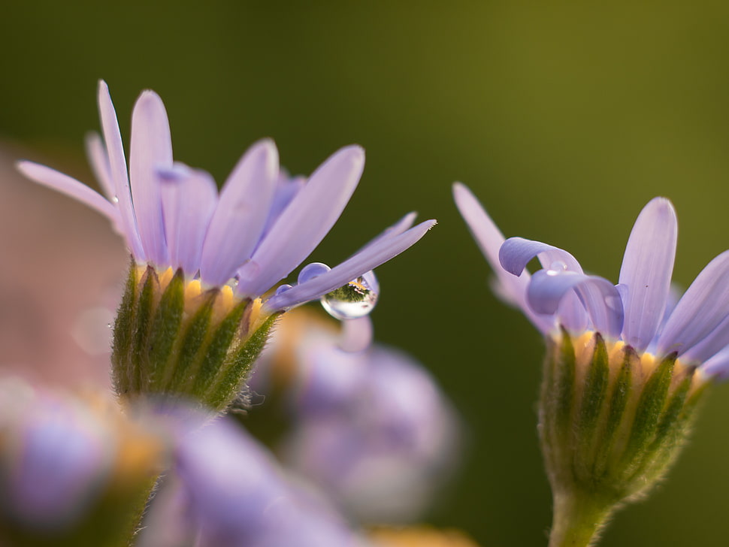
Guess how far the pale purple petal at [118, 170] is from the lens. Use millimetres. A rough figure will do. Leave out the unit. 83
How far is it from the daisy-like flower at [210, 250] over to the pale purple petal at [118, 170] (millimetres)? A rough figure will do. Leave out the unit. 7
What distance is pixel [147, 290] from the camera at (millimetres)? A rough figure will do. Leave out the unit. 85
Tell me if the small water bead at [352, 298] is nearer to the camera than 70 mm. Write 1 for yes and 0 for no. 0
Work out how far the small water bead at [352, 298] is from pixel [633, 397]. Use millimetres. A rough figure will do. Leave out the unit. 19
